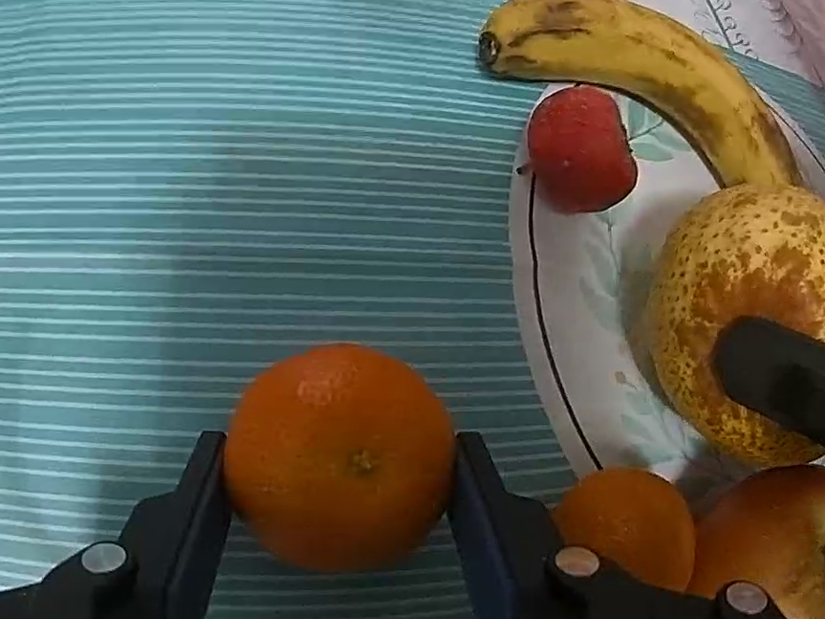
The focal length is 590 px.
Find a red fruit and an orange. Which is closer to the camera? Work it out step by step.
Red fruit: at (575, 137), depth ≈ 13.8 cm
Orange: at (336, 456), depth ≈ 9.7 cm
Comparison: 9.7 < 13.8
Closer to the camera: orange
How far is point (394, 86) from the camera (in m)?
0.167
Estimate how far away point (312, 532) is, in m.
0.098
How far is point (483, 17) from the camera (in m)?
0.182
